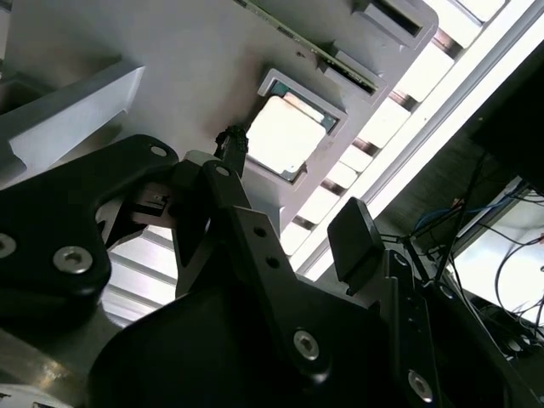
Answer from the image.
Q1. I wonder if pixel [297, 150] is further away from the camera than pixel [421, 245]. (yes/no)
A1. no

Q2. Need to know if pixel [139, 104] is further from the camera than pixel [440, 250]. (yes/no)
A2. no

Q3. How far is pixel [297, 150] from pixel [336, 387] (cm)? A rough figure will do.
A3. 17cm

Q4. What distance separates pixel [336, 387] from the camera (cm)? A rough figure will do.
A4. 7cm

